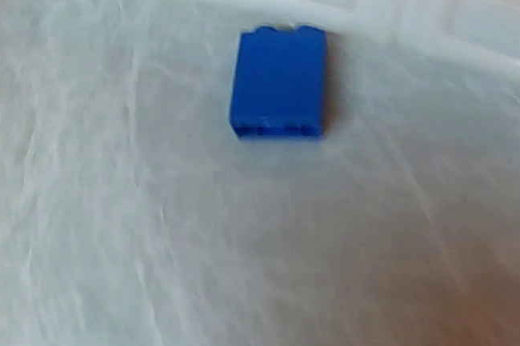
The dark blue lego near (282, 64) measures three centimetres across.
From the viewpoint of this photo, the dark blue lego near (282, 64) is eighteen centimetres away.
